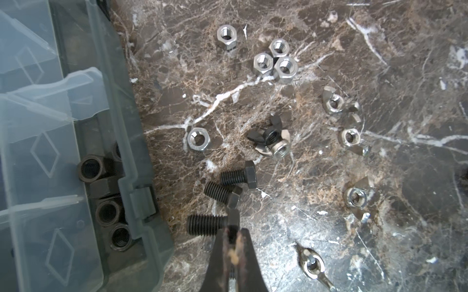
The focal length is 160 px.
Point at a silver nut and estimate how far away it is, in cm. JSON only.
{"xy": [226, 34], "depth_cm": 18.7}
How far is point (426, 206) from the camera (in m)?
0.168
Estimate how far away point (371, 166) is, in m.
0.172
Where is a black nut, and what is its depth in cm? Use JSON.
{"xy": [95, 166], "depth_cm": 14.9}
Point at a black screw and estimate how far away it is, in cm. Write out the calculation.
Position in the image: (241, 175)
Edge pixels: (220, 175), (256, 174)
Apparent span = √((256 − 220)² + (175 − 174)²) = 36 px
Actual span ≈ 3.3 cm
Depth = focal length × actual span ÷ apparent span = 160 × 3.3 ÷ 36 = 14.7 cm
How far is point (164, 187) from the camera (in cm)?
16.1
